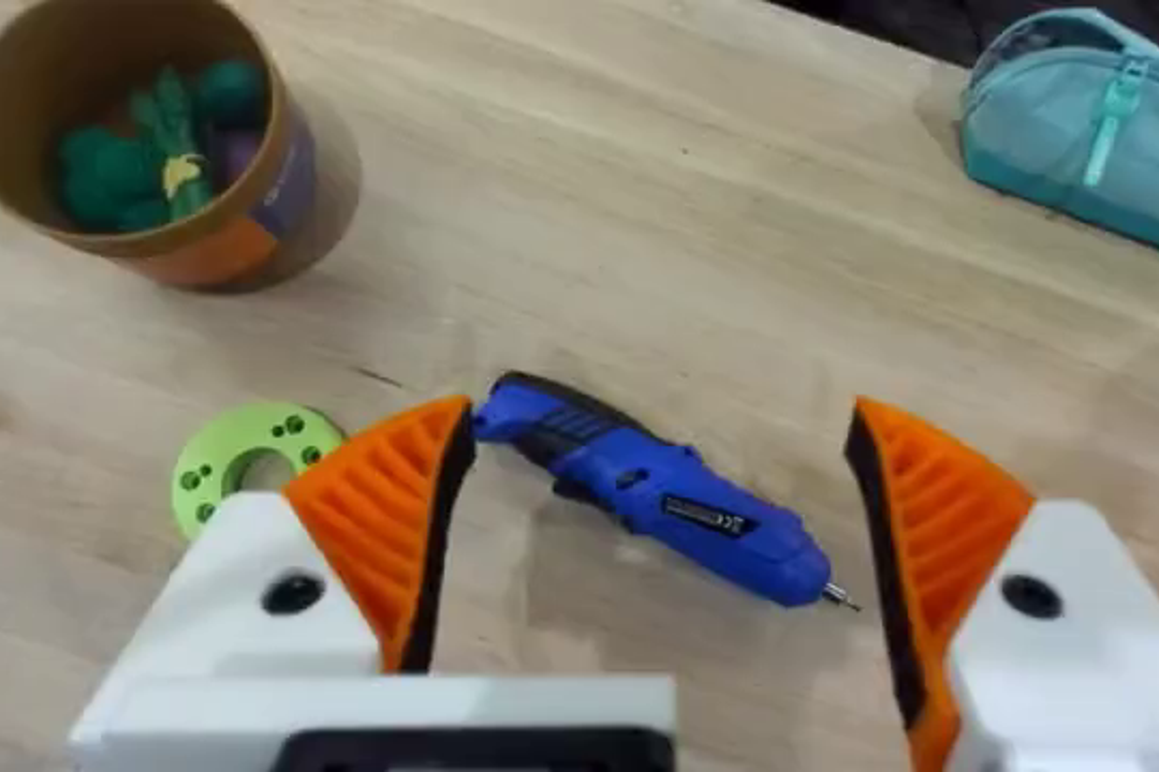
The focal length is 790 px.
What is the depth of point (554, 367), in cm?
44.8
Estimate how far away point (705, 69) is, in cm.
49.5
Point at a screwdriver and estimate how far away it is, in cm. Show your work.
Position in the image: (655, 494)
Edge pixels: (486, 400), (831, 578)
Apparent size = sqrt((831 - 486)**2 + (578 - 400)**2) = 388 px
Physical size ~ 19.9 cm
Depth = focal length * physical size / apparent size = 790 * 19.9 / 388 = 40.5 cm
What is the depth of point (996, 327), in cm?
47.3
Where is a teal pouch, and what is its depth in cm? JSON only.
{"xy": [1138, 129], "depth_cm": 42.7}
